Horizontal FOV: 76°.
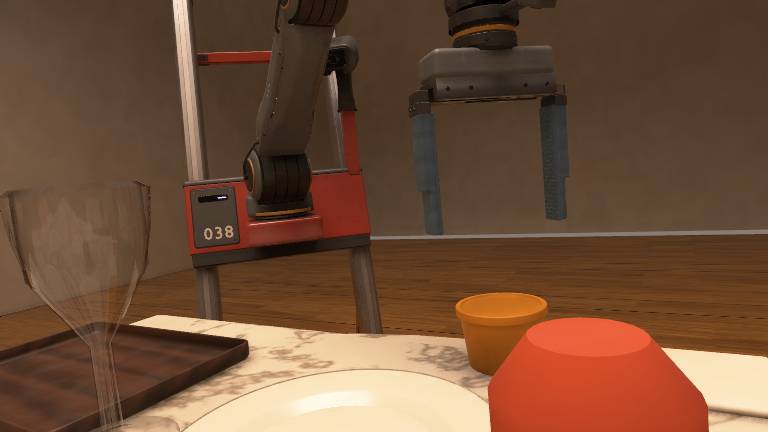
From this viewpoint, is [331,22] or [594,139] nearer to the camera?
[331,22]

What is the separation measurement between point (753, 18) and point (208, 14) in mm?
6393

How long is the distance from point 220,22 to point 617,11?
199.82 inches

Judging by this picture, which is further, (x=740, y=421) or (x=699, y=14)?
(x=699, y=14)

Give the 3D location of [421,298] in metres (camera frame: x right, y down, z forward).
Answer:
(0.285, 0.626, 3.745)

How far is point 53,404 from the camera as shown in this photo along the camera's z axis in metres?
0.517

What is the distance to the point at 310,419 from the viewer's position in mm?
431

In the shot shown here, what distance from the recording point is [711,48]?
5331 mm

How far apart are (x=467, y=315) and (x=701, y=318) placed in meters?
2.863

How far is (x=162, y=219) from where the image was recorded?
590.0 cm

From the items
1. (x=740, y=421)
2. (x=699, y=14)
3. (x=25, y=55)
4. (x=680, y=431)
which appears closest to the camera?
(x=680, y=431)

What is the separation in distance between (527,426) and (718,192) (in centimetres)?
644.5

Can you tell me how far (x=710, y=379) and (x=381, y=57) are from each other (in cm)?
736.0

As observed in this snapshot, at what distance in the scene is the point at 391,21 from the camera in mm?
7193

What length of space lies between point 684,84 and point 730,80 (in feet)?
1.381

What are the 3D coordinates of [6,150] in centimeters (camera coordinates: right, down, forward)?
(-347.7, -60.3, 454.4)

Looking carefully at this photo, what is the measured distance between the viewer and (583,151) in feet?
20.006

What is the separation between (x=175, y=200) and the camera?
19.893 ft

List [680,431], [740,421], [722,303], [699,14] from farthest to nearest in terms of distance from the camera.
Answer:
[699,14], [722,303], [740,421], [680,431]

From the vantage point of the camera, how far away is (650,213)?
5.811m

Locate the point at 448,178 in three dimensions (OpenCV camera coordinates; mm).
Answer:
(920, -535, 7037)

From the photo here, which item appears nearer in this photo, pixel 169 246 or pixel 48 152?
pixel 48 152

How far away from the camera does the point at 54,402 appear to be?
1.713 feet
